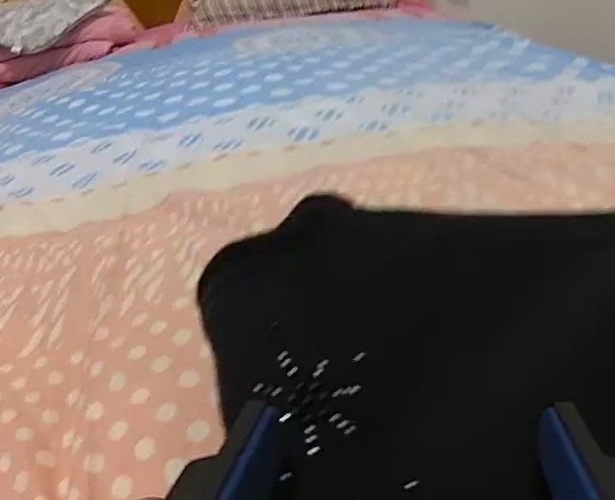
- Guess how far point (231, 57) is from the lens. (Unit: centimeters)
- 89.6 centimeters.
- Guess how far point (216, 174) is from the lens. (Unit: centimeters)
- 42.8 centimeters.
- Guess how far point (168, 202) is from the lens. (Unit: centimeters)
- 39.3 centimeters.
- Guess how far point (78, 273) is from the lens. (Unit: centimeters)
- 32.8 centimeters.
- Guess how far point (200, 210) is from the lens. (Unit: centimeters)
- 36.8 centimeters.
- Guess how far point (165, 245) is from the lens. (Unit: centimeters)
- 33.5 centimeters.
